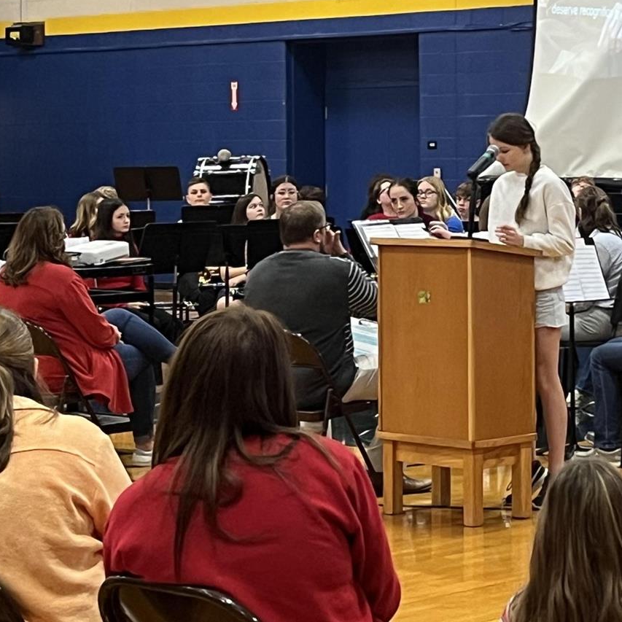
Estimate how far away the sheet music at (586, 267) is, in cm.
764.8
